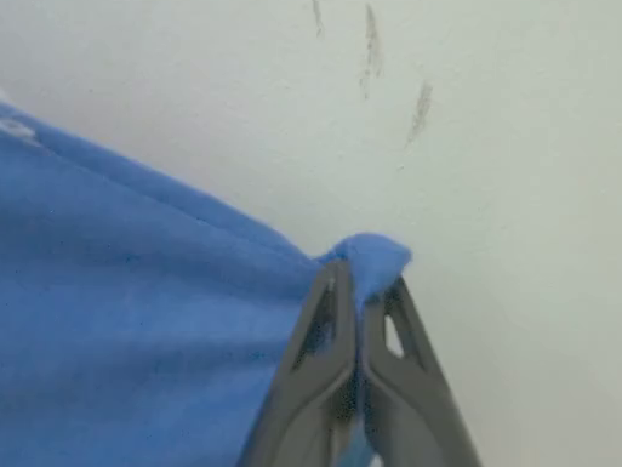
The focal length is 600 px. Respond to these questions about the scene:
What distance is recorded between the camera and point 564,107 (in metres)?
0.14

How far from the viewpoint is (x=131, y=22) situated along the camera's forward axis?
15.1cm

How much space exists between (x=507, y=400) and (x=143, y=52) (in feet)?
0.52

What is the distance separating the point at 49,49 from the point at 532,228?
0.456 feet

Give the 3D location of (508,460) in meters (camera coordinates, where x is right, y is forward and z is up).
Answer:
(0.072, 0.216, -0.083)

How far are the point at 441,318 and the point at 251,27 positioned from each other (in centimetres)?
10.3

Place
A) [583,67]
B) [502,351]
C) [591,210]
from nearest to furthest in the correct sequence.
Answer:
1. [583,67]
2. [591,210]
3. [502,351]

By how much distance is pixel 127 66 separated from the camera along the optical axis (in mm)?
158

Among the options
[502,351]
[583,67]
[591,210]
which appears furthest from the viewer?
[502,351]

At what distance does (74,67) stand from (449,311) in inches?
5.01

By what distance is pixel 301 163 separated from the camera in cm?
16.5

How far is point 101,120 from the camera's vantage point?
0.17 m

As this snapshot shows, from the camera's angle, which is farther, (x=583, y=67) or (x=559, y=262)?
(x=559, y=262)

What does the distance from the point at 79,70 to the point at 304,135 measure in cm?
6.2

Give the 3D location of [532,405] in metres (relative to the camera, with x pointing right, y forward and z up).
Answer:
(0.075, 0.201, -0.059)

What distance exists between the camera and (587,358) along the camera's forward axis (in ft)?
0.61

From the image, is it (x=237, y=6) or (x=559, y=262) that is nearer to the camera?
(x=237, y=6)

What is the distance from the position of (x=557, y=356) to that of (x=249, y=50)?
133 millimetres

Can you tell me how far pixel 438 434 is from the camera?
0.07m

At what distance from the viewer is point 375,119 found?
0.507ft

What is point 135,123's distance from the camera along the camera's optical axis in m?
0.17

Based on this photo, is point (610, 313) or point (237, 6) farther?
point (610, 313)

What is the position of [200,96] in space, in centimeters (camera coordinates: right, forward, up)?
(-2.9, 15.9, 3.6)
